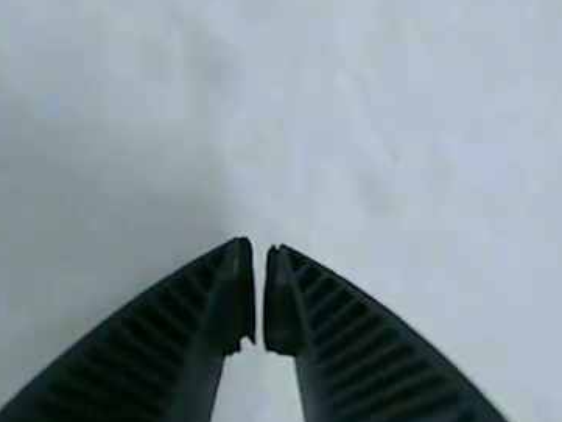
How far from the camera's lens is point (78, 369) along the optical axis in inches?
3.86

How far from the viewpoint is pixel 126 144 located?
0.399 feet

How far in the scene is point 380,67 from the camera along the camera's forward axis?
13.0 cm

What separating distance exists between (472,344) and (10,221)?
0.306 feet

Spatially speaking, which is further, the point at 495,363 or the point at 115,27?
the point at 495,363

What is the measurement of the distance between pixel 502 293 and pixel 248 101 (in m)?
0.067

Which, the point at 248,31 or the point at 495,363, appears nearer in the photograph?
the point at 248,31

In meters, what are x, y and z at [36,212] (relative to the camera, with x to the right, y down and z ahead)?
(-0.041, 0.000, 0.120)

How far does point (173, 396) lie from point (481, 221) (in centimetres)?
7.5

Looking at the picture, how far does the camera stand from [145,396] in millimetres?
94

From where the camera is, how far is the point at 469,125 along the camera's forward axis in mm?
136

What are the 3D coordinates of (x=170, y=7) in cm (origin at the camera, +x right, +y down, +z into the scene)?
(-1.9, -3.5, 11.9)

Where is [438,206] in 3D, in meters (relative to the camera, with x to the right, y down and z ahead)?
(0.031, -0.001, 0.139)

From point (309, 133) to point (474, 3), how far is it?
4.0 cm

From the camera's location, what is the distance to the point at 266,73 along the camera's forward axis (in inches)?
4.94

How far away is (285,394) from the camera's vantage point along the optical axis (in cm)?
14.0

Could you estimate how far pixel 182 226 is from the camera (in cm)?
12.7

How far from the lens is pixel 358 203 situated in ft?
0.443

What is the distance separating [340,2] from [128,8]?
0.038 meters

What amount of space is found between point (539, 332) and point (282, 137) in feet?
0.230
